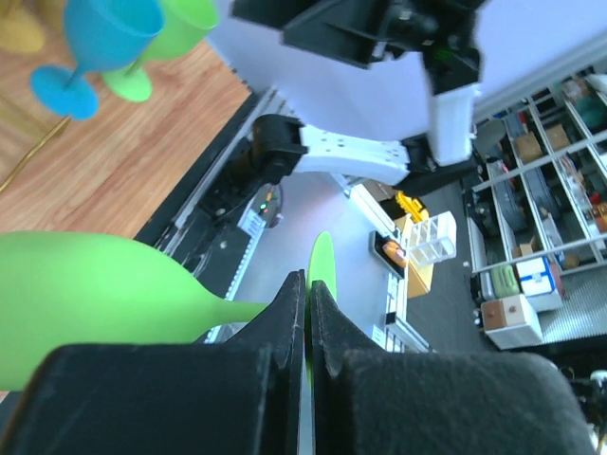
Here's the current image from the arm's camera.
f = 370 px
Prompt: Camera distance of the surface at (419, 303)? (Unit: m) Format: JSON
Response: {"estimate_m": 3.033}

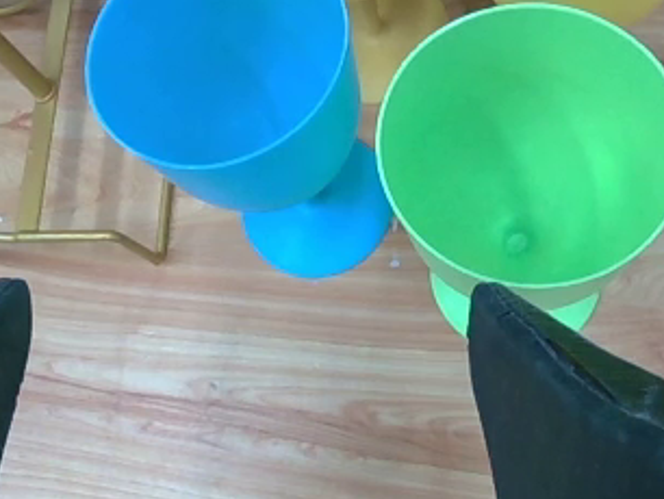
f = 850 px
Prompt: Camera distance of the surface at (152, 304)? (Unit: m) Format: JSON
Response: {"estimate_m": 0.417}

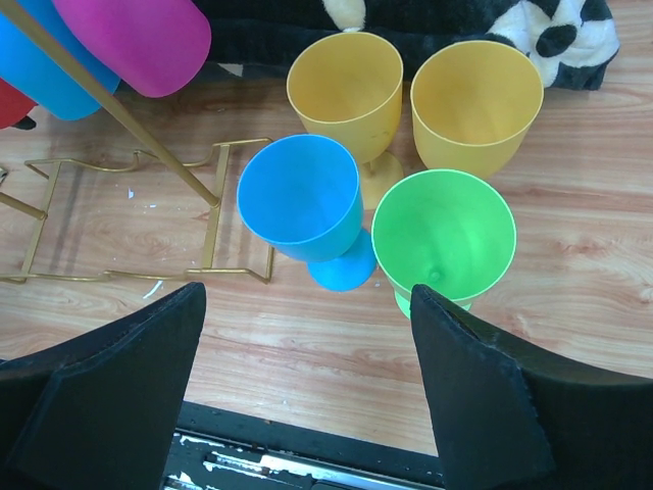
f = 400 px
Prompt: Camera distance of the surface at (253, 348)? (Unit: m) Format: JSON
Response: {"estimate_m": 0.410}

